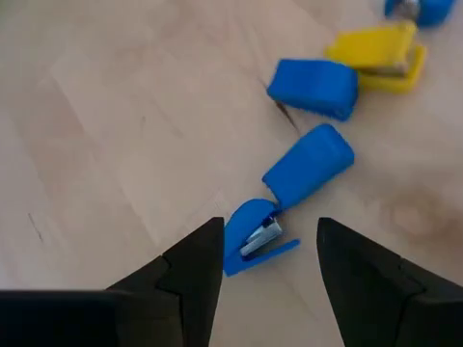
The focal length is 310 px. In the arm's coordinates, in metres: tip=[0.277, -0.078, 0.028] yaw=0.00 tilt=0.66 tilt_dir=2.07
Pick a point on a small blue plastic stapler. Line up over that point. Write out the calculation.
Small blue plastic stapler: pixel (291, 197)
Going straight down, the gripper lands at: (291, 234)
Error right in the picture ≈ 0.003 m
Error up in the picture ≈ 0.016 m
Picture right, in the arm's axes = (cos(yaw), sin(yaw)) = (cos(0.00), sin(0.00)) = (1.000, 0.000)
Picture up, in the arm's axes = (-sin(yaw), cos(yaw)) = (0.000, 1.000)
Move = error right × picture right + error up × picture up = 0.003 × (1.000, 0.000) + 0.016 × (0.000, 1.000) = (0.003, 0.016) m
Target = tip + move = (0.277, -0.078) + (0.003, 0.016) = (0.280, -0.062) m
Length of the move = √(0.003² + 0.016²) = 0.016 m
Lined up before the move (within 0.02 m)? 0.016 < 0.02, so yes
